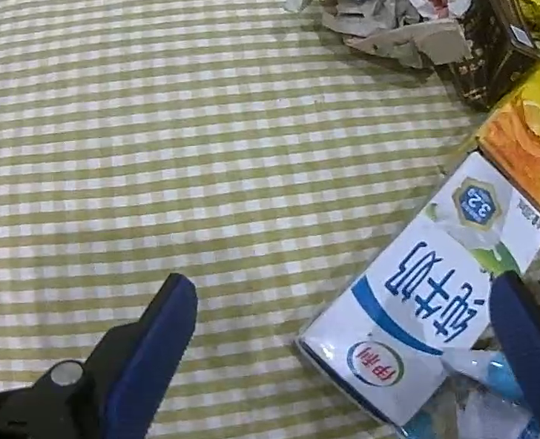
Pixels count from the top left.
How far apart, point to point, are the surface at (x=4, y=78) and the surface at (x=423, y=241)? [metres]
approx 0.230 m
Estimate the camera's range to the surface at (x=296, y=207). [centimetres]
20.9 cm from the camera.
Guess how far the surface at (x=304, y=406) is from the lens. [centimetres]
Somewhere near 18.5 cm.
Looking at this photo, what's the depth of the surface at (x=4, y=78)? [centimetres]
The surface at (x=4, y=78) sits about 21.6 cm away.
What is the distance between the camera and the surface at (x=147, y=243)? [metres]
Somewhere near 0.200 m.
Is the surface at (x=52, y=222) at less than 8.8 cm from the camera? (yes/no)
No
